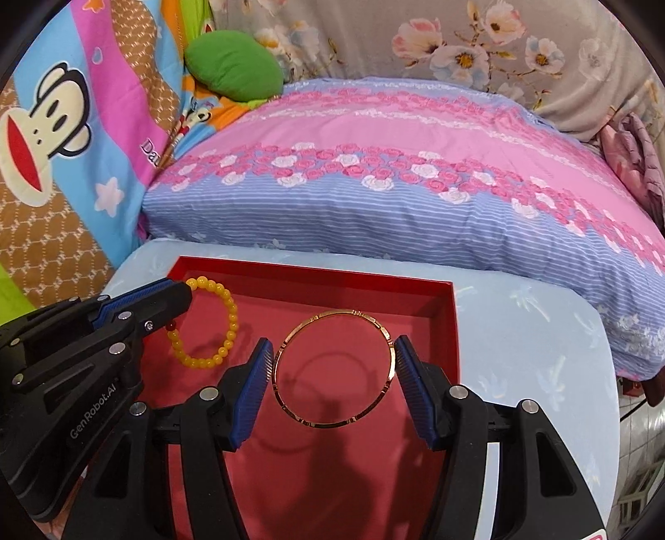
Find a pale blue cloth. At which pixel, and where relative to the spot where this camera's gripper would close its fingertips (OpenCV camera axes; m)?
(532,332), offset (0.184, 0.013, 0.055)

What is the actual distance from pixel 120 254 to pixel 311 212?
319 millimetres

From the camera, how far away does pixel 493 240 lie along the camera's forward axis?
0.788 ft

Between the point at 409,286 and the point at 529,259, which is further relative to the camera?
the point at 529,259

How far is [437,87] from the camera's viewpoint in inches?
25.35

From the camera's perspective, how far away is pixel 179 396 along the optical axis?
0.17 metres

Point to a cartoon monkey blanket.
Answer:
(46,137)

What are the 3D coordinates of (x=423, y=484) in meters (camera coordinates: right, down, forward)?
(0.060, 0.138, 0.125)

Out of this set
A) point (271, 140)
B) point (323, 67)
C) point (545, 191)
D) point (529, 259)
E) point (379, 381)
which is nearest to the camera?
point (379, 381)

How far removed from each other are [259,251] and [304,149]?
0.624 ft

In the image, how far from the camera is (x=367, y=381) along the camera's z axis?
0.18 meters

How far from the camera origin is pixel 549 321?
18.7 cm

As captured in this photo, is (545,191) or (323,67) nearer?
(545,191)

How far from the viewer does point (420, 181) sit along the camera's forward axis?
0.944 feet

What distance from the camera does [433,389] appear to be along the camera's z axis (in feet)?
0.25

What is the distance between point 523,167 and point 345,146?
1.027 feet

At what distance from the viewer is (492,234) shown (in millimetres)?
239

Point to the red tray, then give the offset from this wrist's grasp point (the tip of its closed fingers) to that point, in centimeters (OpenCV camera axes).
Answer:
(451,332), offset (7.7, -0.1, 2.7)

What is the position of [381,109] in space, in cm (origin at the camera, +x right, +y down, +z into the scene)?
(11.1, -39.5, 49.8)

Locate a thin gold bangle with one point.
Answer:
[333, 316]

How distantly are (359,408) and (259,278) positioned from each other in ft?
0.44
